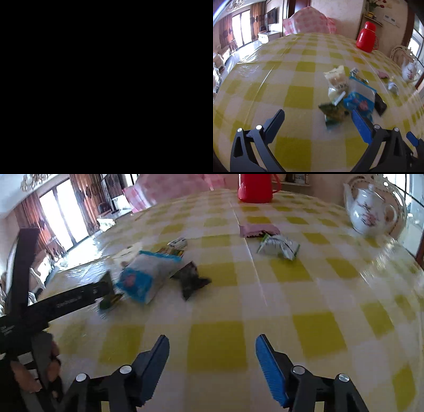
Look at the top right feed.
1. Check whether the yellow-checked table at 298,95 lies at a greater depth than the pink-checked cover at 309,21. (yes/no)
no
2. Who's closer to the camera, the point at 357,94 or the cream packet at 337,82?
point at 357,94
3. Need the closer of the point at 268,31 and the point at 268,87 to the camera.
point at 268,87
4. How far off is the point at 366,36 from whoever took this picture? Use millimetres. Digits only.
418
5. Range to the point at 292,82? Use millimetres. Digits only.
190
